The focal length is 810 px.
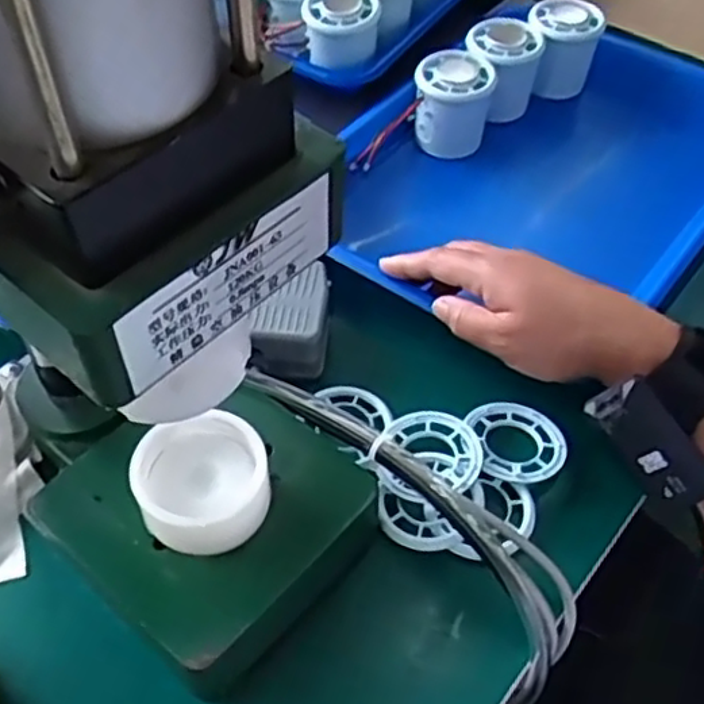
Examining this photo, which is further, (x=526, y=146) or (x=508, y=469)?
(x=526, y=146)

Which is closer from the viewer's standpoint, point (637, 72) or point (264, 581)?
point (264, 581)

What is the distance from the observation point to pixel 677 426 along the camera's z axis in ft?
1.323

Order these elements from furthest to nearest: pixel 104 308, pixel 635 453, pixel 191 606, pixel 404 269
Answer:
pixel 404 269 → pixel 635 453 → pixel 191 606 → pixel 104 308

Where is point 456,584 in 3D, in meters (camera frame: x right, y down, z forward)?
(0.054, 0.121, 0.417)

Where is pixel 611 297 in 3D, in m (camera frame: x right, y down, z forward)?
(0.137, -0.028, 0.436)

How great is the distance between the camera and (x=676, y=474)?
0.398 metres

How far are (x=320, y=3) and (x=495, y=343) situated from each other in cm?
31.3

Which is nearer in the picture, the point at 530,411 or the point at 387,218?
the point at 530,411

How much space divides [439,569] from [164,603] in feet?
0.476

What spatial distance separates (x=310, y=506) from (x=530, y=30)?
434mm

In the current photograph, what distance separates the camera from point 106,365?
0.203 m

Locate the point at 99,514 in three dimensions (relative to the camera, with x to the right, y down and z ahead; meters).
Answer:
(-0.120, 0.077, 0.379)

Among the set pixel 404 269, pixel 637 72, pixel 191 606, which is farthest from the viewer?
pixel 637 72

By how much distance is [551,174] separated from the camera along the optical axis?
76.4 cm

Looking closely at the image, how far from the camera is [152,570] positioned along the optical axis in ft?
1.190

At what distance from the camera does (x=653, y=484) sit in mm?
404

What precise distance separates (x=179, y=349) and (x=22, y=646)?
0.252 m

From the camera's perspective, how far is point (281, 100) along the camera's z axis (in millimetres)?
217

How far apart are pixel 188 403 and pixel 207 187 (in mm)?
97

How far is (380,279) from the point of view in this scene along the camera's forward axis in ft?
1.662

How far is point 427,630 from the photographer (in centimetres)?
41.3

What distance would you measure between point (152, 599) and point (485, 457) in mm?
192
